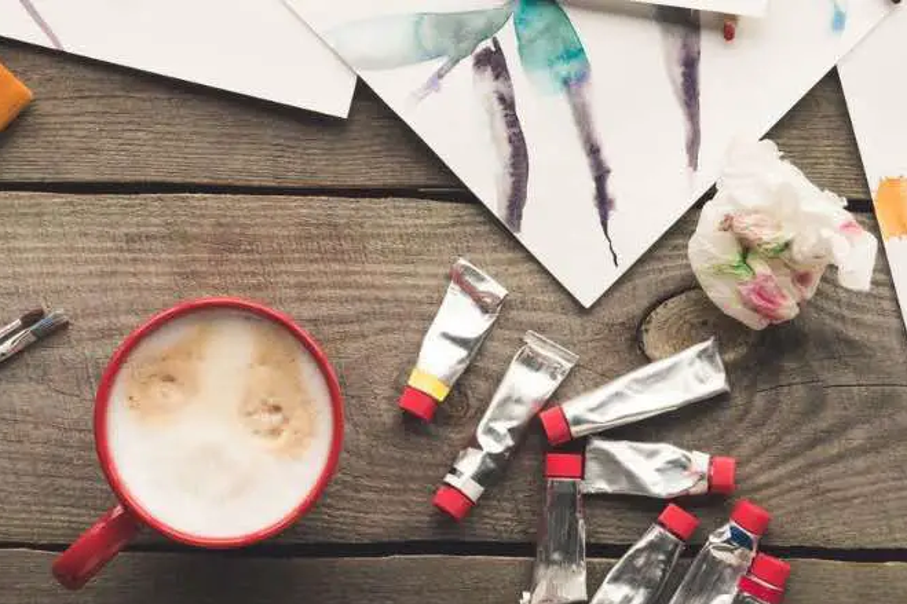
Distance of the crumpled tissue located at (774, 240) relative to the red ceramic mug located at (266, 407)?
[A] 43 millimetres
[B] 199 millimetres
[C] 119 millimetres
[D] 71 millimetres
B
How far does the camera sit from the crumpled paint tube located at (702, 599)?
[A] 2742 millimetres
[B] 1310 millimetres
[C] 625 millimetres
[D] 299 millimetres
C
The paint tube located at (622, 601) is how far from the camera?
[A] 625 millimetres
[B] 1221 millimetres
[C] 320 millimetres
A
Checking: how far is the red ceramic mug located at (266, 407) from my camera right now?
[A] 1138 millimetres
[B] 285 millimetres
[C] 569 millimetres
C
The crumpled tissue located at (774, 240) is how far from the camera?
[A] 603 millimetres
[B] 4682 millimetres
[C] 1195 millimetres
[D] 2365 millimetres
A
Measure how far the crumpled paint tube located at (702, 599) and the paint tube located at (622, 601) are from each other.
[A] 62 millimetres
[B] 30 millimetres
B
